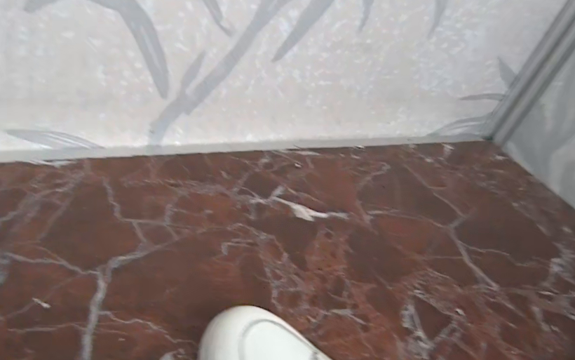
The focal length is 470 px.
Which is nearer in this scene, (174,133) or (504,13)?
(174,133)

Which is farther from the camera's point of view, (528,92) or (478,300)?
(528,92)

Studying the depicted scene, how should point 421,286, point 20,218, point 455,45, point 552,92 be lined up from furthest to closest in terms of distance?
point 552,92 → point 455,45 → point 421,286 → point 20,218

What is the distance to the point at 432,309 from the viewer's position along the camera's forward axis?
478mm

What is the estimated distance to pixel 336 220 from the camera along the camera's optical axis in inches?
20.68

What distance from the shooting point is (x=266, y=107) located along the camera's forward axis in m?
0.60

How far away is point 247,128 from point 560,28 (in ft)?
1.69

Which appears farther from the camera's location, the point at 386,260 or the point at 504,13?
the point at 504,13

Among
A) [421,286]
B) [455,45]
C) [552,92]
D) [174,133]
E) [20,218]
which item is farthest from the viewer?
[552,92]

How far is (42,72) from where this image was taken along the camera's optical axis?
41.6 cm

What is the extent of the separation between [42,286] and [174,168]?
0.20 meters

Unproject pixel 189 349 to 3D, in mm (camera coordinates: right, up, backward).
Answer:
(-74, -116, -339)

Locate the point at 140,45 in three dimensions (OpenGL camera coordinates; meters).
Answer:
(-0.151, 0.127, -0.459)

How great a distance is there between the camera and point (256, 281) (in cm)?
41.5

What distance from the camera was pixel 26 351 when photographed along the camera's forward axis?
0.28 metres

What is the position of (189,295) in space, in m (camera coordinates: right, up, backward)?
(-0.082, -0.087, -0.374)

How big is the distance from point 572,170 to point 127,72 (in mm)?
690

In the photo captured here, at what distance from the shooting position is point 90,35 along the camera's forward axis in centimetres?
42.3

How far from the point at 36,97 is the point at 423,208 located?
1.486 feet

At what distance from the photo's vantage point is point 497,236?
62.2 cm

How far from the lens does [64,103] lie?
446mm

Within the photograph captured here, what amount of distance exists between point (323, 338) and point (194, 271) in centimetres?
11.6

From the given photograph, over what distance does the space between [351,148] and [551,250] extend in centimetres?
25.1
